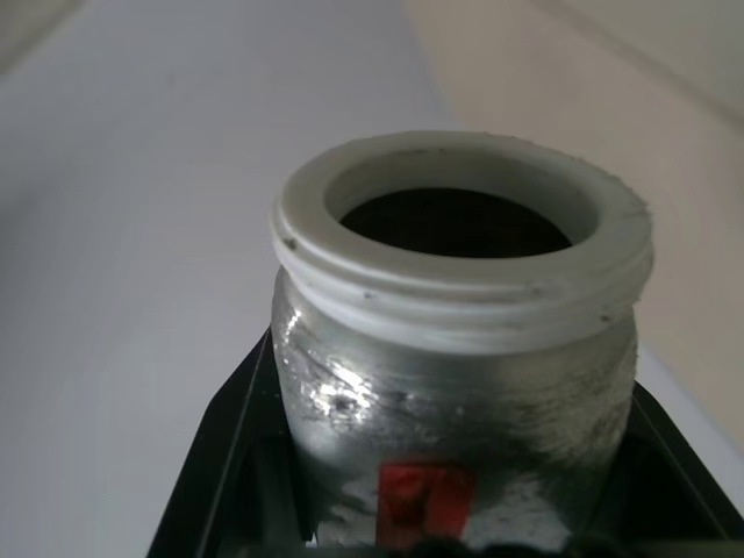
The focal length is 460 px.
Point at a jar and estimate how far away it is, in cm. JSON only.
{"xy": [443, 340], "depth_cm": 5.1}
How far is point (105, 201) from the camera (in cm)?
80.9
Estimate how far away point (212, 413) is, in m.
0.064
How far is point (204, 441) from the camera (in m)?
0.060
